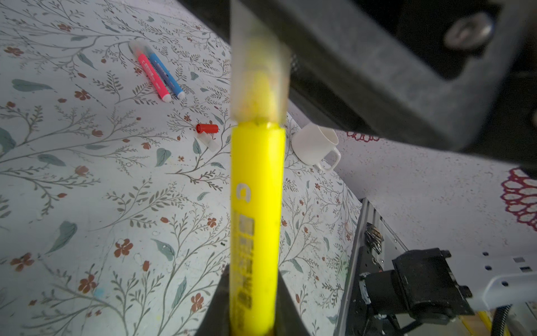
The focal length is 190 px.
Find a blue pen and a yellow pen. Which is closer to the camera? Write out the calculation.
Blue pen: pixel (161, 69), depth ≈ 34.9 cm
Yellow pen: pixel (256, 188), depth ≈ 5.0 cm
Depths: 5.0 < 34.9
Closer to the camera: yellow pen
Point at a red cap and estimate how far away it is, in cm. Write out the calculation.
Position in the image: (202, 127)
Edge pixels: (196, 128), (218, 128)
Span in pixels = 218 − 196 = 22 px
Physical span ≈ 4.0 cm
Distance = focal length × physical span ÷ span in pixels = 190 × 4.0 ÷ 22 = 34.5 cm
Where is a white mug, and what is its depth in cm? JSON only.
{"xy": [314, 141], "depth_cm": 46.0}
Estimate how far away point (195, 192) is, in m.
0.277
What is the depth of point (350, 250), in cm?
42.3
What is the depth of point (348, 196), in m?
0.559
